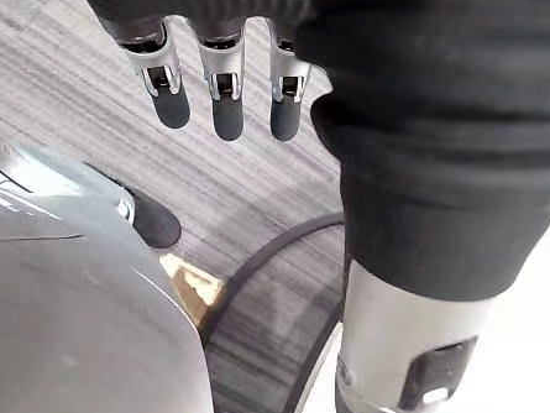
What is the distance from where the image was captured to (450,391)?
0.083 meters

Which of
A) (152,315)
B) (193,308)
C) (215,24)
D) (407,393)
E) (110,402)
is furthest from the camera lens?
(193,308)

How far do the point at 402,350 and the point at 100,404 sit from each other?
8.2 centimetres

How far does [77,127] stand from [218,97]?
45.7 cm

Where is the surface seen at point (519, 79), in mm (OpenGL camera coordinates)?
(30, 15, -47)

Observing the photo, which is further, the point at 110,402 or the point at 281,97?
the point at 281,97

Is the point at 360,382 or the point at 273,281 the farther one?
the point at 273,281

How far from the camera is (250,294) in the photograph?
588 millimetres

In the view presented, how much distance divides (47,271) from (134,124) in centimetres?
48.1

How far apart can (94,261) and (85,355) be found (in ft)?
0.247

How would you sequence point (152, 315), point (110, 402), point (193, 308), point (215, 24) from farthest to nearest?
point (193, 308)
point (152, 315)
point (215, 24)
point (110, 402)

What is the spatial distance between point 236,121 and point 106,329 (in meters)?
0.122

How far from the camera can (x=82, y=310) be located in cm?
13.0

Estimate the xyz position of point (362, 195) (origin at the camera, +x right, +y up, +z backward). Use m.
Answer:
(0.015, 0.002, -0.065)

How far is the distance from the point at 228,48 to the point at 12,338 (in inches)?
4.79

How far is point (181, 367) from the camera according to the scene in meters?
0.148

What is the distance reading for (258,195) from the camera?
61.9cm

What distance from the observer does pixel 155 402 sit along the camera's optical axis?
0.118 metres

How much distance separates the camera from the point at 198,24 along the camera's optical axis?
12.4 cm

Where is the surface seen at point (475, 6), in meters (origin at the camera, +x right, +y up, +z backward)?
(0.023, 0.023, -0.044)

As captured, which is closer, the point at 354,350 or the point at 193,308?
the point at 354,350

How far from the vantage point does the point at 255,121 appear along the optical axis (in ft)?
2.091

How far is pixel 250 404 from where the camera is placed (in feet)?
1.844
